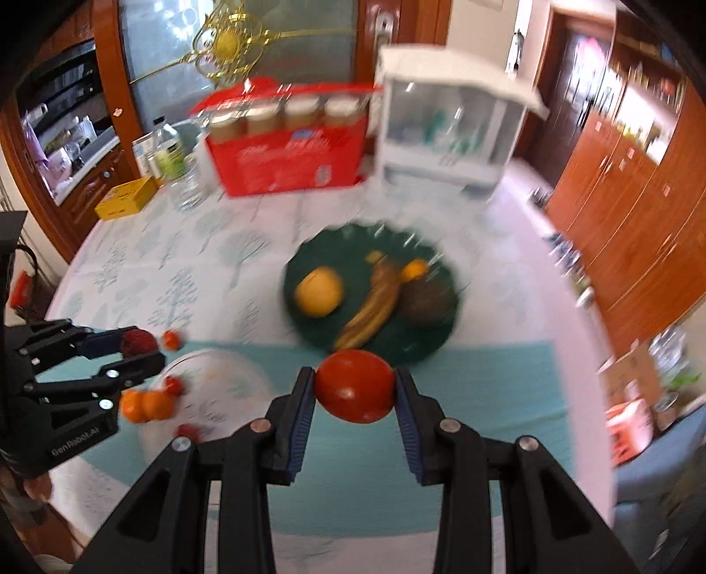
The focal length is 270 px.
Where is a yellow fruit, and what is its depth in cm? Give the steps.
Pixel: (320, 292)
Opposite edges: (302, 311), (338, 275)
Apparent size = sqrt((338 - 302)^2 + (311 - 275)^2) = 51 px
True size: about 6.2 cm
Depth = focal length * true size / apparent size = 270 * 6.2 / 51 = 32.8 cm
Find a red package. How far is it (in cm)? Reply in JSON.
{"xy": [285, 138], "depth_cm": 38.4}
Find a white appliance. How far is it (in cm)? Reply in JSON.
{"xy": [452, 110], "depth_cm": 35.3}
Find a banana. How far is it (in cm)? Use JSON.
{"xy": [378, 305], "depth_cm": 31.7}
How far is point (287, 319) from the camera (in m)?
0.348
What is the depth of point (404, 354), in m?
0.306
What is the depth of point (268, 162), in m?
0.424
